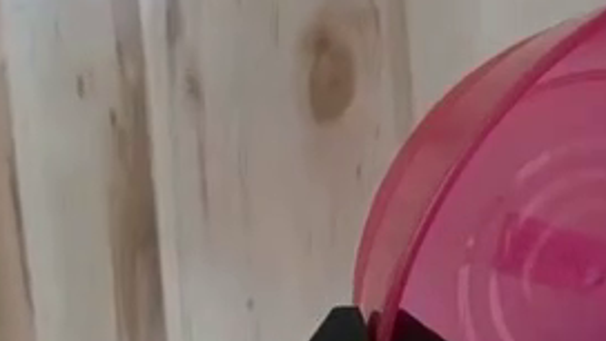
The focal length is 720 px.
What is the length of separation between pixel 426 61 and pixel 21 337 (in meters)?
0.177

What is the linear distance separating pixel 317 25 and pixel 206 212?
0.078 metres

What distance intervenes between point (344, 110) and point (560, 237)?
139 mm

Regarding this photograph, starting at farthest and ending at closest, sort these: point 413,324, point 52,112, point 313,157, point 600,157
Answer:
point 313,157, point 52,112, point 600,157, point 413,324

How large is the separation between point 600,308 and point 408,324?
0.065 meters

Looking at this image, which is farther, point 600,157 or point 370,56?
point 370,56

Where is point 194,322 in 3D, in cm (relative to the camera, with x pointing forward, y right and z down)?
(25.8, -3.9, 5.5)

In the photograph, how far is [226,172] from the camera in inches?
10.21

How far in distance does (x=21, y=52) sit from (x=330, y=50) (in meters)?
0.106

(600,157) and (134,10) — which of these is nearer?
(600,157)

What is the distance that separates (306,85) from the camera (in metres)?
0.265

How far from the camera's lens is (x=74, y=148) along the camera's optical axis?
247 mm

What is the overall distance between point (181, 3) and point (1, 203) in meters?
0.092

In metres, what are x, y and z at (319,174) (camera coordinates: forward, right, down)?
(0.267, 0.006, 0.002)

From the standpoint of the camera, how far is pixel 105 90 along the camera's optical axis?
9.80 inches

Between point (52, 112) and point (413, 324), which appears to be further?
point (52, 112)

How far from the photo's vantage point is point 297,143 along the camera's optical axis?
26.5 cm

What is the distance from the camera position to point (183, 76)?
0.837ft

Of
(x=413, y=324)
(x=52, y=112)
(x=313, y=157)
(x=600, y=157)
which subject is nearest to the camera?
(x=413, y=324)

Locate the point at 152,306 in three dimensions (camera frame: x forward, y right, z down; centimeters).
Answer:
(25.4, -5.4, 4.9)

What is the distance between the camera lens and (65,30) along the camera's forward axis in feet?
0.806

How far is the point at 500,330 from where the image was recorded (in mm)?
138

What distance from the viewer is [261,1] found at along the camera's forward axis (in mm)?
261
